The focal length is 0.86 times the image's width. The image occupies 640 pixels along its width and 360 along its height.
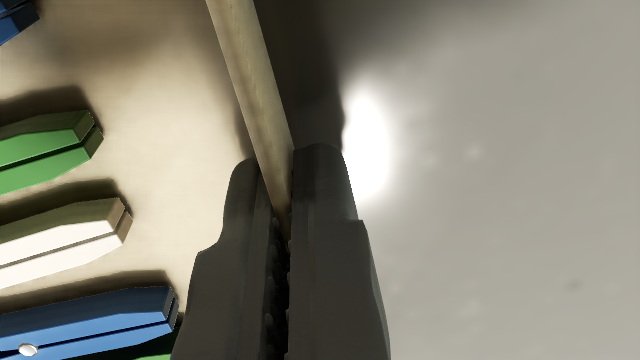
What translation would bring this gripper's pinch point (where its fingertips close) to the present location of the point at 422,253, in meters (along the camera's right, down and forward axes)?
(0.035, 0.028, 0.012)

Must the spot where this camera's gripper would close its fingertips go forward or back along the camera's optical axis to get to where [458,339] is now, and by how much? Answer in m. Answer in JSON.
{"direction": "forward", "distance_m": 0.031}

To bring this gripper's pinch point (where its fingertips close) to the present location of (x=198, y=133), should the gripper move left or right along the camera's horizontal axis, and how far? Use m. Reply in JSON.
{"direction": "left", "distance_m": 0.023}

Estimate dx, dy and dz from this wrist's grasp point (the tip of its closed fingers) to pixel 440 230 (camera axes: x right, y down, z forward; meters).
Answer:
(0.040, 0.021, 0.008)

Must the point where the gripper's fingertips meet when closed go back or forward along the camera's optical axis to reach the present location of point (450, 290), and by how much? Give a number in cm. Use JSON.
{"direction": "forward", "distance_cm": 2.0}

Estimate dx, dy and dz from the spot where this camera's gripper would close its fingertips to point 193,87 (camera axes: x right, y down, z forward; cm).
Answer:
(-2.2, -1.4, -2.1)

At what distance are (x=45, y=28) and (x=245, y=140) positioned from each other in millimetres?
49

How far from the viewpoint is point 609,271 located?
164mm

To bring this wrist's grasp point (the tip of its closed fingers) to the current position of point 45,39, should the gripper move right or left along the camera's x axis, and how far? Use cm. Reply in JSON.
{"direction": "left", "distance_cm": 5.3}

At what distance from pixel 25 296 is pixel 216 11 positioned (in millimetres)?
114

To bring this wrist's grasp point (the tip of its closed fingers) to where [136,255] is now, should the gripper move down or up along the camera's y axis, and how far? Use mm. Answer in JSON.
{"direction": "down", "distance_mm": 27}

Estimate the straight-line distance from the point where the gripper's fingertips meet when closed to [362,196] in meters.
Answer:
0.02

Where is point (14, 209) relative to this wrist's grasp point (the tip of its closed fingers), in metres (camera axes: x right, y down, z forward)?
(-0.072, 0.015, -0.005)

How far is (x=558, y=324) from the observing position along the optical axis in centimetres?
17.5

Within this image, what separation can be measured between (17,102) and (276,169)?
0.07 m

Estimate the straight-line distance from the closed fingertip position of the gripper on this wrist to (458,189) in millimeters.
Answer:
44

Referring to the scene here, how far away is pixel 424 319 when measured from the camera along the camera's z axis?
0.17 meters

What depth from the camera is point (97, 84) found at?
124 millimetres

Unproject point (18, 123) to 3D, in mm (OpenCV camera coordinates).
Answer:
(-68, -13, 126)

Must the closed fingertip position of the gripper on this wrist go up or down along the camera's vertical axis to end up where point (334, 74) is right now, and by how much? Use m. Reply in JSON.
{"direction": "up", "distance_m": 0.018}
